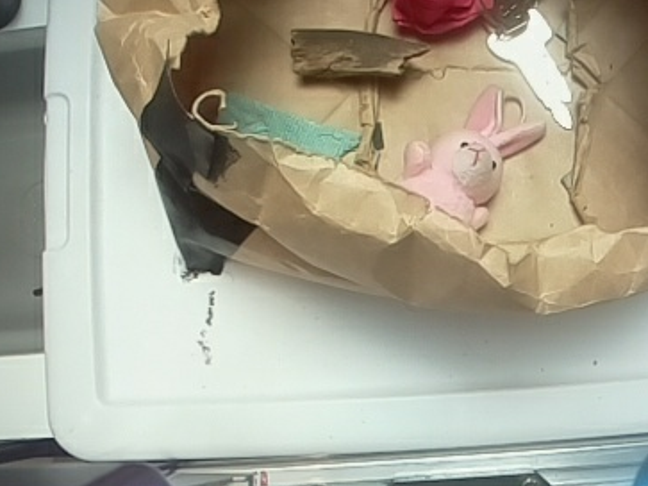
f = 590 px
Query: What is the distance between the camera and the spot at (618, 317), in cm? Tell me briefly.
Result: The spot at (618, 317) appears at a camera distance of 27.6 centimeters.
Query: What is the distance between the camera and the spot at (431, 326), in cm? Tell me briefly.
Result: The spot at (431, 326) appears at a camera distance of 28.8 centimeters.
Query: What is the distance between the camera and the spot at (131, 143), in cm? Tell me briefly.
Result: The spot at (131, 143) appears at a camera distance of 32.3 centimeters.
